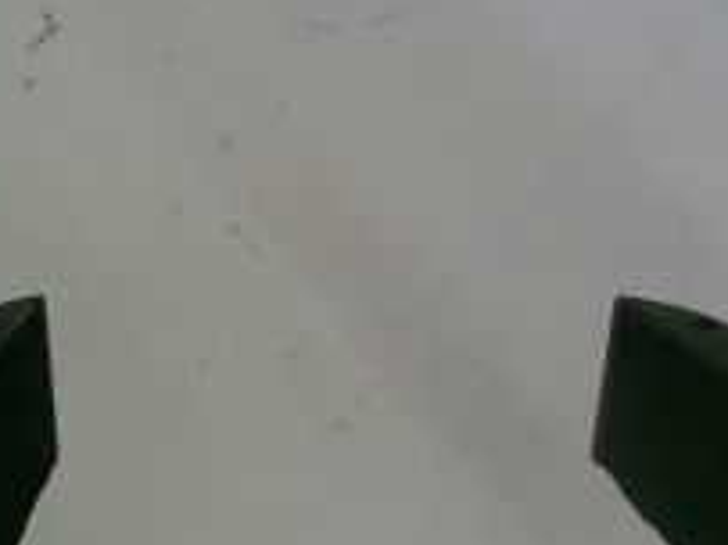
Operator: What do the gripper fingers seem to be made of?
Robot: They look like they are made of dark plastic or rubber, though it's hard to be certain.
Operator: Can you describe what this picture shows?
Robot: It shows a pale, scuffed flat surface with small dark marks and faint bluish lines, with two dark gripper fingers at the left and right edges.
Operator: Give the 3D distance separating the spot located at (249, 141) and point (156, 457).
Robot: The straight-line distance between the spot located at (249, 141) and point (156, 457) is 106 millimetres.
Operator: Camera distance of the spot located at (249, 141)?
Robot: The z-distance from the camera to the spot located at (249, 141) is 251 millimetres.
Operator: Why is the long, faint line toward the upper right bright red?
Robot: That line isn't bright red; it is a faint bluish-grey.
